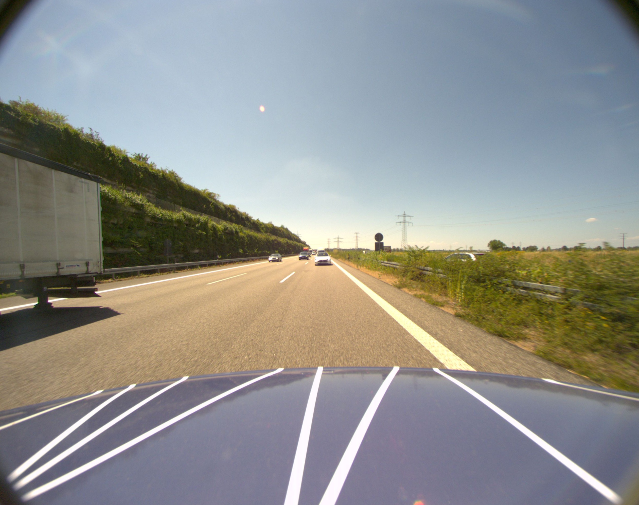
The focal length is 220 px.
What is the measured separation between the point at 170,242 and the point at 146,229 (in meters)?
3.49

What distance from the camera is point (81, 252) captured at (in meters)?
6.40

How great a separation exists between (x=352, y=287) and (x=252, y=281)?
20.7 ft

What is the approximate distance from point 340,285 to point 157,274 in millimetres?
16474

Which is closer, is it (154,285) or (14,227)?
(14,227)

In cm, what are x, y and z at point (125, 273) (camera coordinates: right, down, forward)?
(-1299, 120, 1496)

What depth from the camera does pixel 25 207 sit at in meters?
5.20

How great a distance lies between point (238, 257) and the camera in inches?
1652

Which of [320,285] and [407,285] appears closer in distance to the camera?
[407,285]

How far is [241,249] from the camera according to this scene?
42.0 m

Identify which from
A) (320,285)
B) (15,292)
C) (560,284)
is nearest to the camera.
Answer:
(560,284)

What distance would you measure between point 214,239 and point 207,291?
27451 mm

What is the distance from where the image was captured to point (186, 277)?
16647 millimetres

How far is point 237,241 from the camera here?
142ft

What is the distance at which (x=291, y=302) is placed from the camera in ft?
24.3

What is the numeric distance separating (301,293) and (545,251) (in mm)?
34189

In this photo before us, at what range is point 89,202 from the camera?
663 centimetres

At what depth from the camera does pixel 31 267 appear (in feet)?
17.3

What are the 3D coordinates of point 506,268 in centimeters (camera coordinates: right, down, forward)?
(478, 34, 577)

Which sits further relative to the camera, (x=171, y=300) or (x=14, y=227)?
(x=171, y=300)

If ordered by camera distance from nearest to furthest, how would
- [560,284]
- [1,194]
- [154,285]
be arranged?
[560,284] < [1,194] < [154,285]

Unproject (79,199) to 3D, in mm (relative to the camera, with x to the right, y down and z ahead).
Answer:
(-6846, -1590, 6380)

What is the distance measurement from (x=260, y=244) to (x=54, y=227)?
54112 mm
